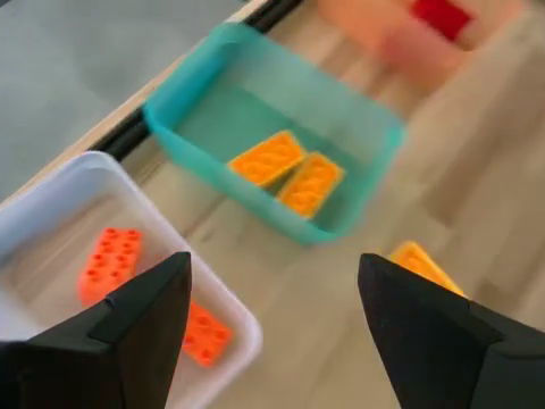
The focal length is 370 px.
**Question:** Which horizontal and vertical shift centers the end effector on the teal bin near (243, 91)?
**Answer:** left by 1.5 cm, then up by 3.9 cm

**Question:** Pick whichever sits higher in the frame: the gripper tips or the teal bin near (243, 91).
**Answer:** the teal bin near (243, 91)

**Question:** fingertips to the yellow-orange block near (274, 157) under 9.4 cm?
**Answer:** no

